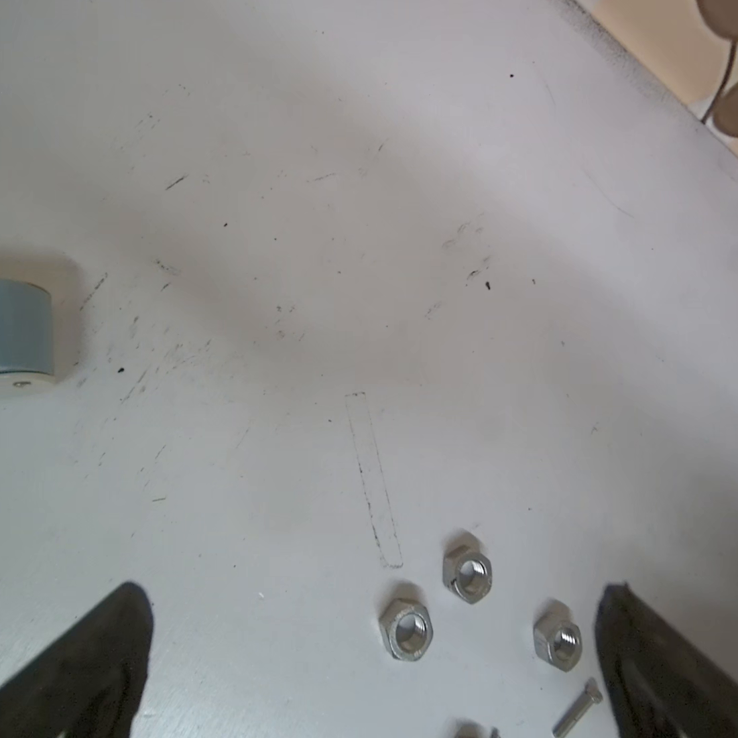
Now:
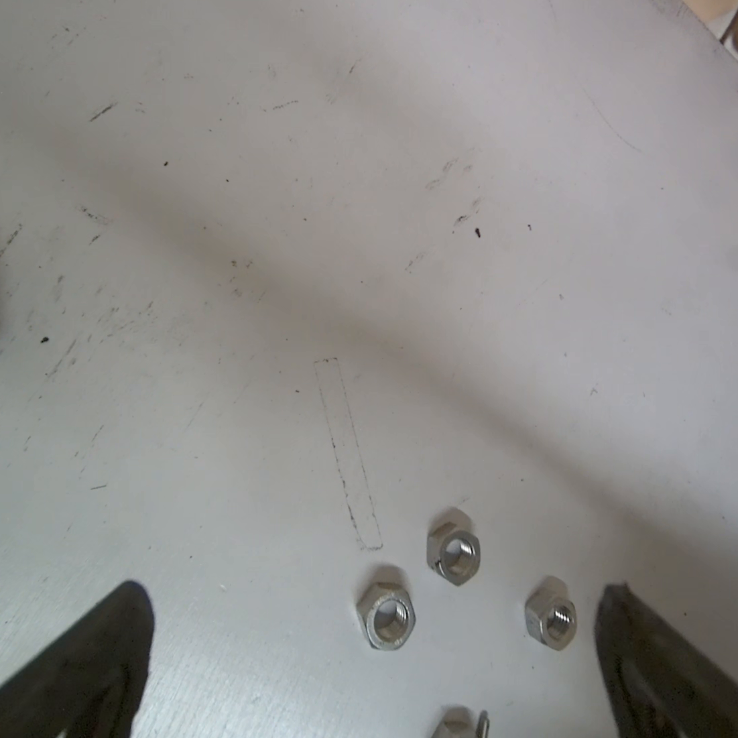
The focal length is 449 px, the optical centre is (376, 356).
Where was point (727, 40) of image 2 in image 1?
[708, 120]
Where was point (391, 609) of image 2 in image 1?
[411, 623]
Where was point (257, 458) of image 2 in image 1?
[294, 479]
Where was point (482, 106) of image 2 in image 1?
[491, 178]
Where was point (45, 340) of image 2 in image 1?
[121, 370]
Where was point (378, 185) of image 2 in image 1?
[401, 243]
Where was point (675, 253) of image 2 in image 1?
[666, 306]
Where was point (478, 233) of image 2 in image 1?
[488, 286]
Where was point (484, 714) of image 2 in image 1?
[495, 731]
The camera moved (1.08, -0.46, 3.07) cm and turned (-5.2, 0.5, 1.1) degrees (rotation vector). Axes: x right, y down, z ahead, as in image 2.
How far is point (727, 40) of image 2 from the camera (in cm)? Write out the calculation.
Same point in image 1: (708, 120)
Lens distortion: small, but non-square pixels can throw off triangulation
Depth ≈ 39.3 cm
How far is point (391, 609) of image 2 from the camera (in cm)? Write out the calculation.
Same point in image 1: (411, 623)
Lens distortion: small, but non-square pixels can throw off triangulation
Depth ≈ 21.2 cm
